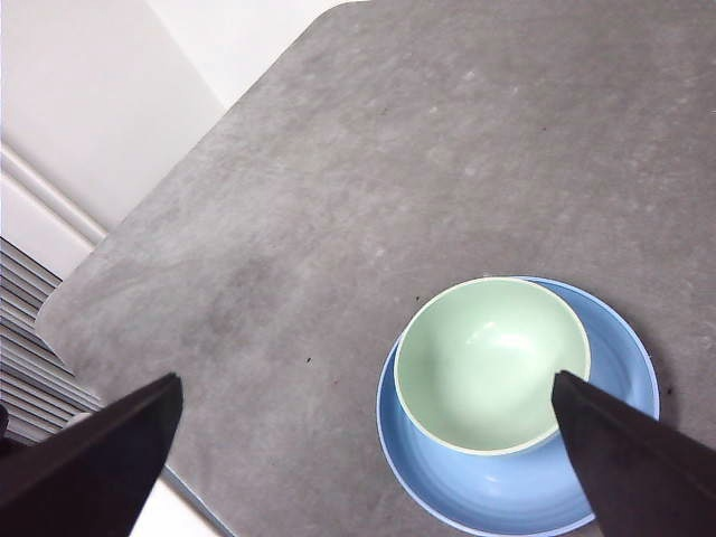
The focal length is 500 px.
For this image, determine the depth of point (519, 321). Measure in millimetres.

about 401 mm

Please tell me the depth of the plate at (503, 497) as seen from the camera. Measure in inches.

about 13.8 in

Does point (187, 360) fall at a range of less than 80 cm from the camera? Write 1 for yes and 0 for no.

1

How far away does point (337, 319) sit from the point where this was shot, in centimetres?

about 50.5 cm

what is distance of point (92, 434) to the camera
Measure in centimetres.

about 9.1 cm

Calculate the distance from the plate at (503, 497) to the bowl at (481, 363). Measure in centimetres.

about 10.2 cm

